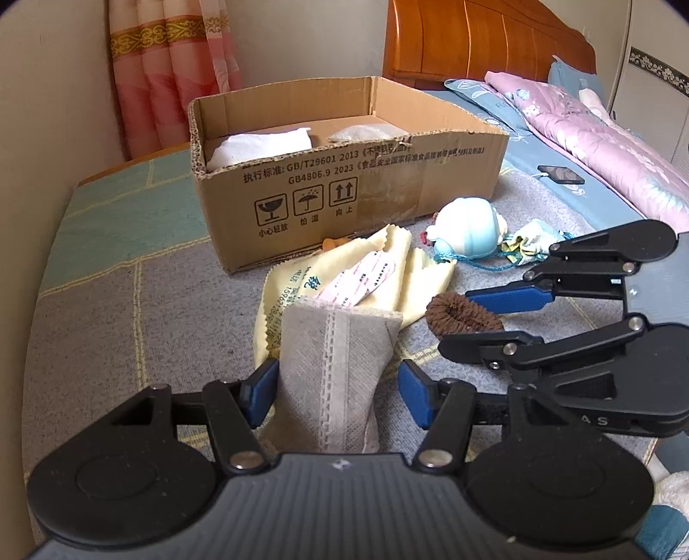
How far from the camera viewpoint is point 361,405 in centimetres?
13.5

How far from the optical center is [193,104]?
29.2cm

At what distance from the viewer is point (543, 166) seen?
26.22 inches

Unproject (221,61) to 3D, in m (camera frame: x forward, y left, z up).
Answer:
(0.629, 0.307, 0.586)

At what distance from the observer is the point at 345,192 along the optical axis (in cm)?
20.9

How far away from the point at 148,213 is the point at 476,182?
309 millimetres

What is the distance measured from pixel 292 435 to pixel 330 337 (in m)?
0.050

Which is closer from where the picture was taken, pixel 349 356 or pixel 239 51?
pixel 349 356

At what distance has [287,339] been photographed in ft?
0.509

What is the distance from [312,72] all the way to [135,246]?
116.5 centimetres

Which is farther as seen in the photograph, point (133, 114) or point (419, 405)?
point (133, 114)

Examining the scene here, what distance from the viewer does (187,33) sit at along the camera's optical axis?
1.661ft

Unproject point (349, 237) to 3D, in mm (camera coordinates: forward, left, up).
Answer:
(240, -6, 39)

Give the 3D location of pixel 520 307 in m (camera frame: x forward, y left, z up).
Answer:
(0.170, -0.108, -0.011)

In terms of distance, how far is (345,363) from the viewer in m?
0.146

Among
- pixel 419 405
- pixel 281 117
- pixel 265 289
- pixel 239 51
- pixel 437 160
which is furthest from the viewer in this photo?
pixel 239 51

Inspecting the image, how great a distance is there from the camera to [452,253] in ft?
0.740

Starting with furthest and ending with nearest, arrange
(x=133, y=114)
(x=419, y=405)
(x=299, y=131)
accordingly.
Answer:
1. (x=133, y=114)
2. (x=299, y=131)
3. (x=419, y=405)

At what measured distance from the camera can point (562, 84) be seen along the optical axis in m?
1.129

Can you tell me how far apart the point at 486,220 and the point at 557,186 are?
61.9cm

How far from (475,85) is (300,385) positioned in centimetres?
131.1

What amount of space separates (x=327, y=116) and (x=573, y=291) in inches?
15.26

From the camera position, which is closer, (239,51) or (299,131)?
(299,131)
